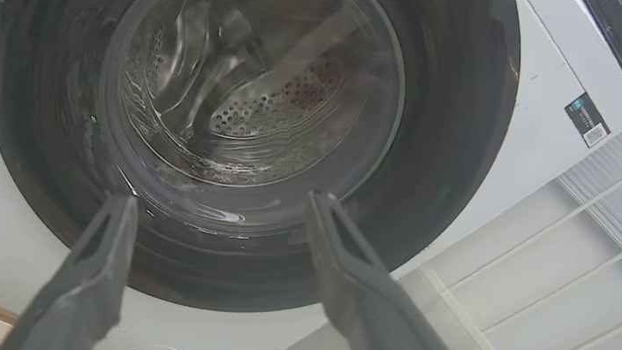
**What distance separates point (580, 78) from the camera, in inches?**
about 19.0 in

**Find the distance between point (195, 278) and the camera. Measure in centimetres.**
about 49.3 cm

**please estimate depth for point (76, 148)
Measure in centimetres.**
about 40.7 cm

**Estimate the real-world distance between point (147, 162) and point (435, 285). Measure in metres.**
about 1.619 m

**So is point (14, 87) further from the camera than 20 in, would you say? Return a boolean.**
false

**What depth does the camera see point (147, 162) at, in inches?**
about 19.0 in

